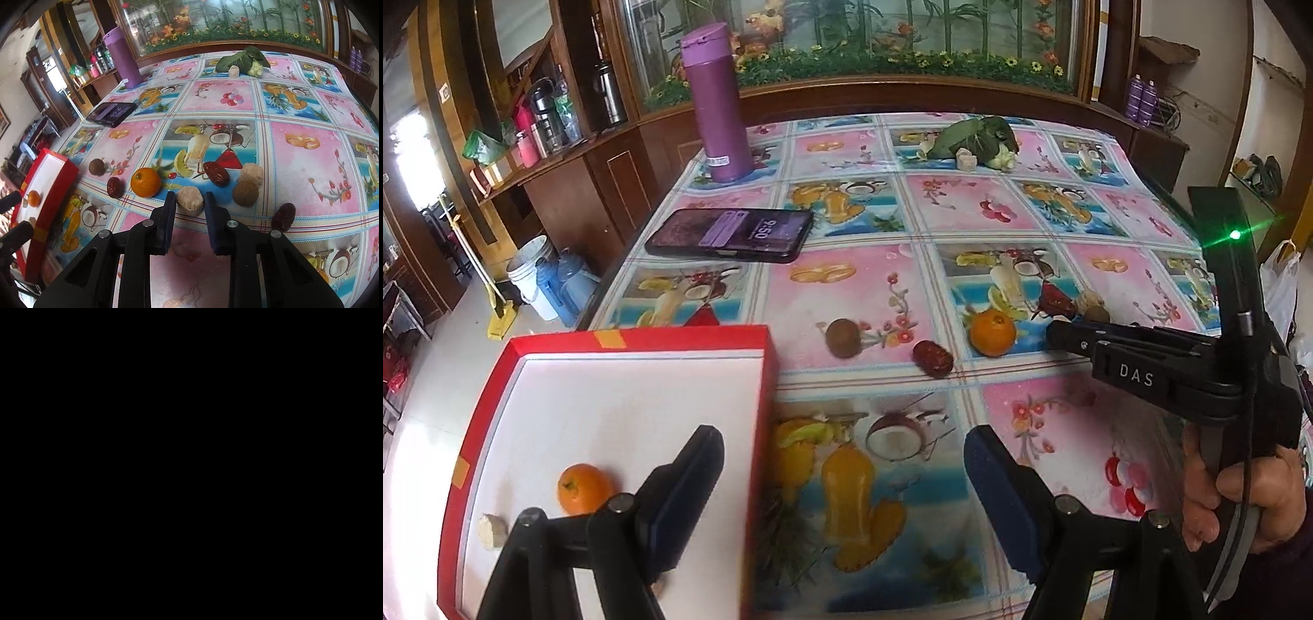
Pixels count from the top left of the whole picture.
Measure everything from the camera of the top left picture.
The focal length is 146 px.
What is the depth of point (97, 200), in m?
0.16
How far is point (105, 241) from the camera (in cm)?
5.8
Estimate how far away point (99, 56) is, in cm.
117.6
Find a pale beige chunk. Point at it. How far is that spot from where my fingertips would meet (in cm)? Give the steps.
Where the fingertips would meet: pixel (189, 198), depth ≈ 12.9 cm
Pale beige chunk: pixel (191, 201), depth ≈ 11.9 cm
Forward = object depth − fingertip depth = 11.9 − 12.9 = -1.0 cm
Right of the fingertips ≈ 0.1 cm
Down from the fingertips ≈ 0.0 cm
Distance = √(forward² + right² + down²) = √((-1.0)² + 0.1² + 0.0²) = 1.0 cm
